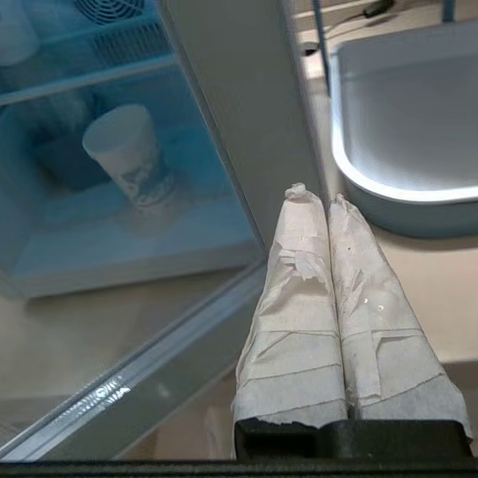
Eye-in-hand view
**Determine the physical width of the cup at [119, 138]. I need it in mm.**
Best guess: 62 mm.

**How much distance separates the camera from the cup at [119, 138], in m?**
0.436 m from the camera.

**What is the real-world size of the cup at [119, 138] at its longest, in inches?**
Estimated 4.2 in.

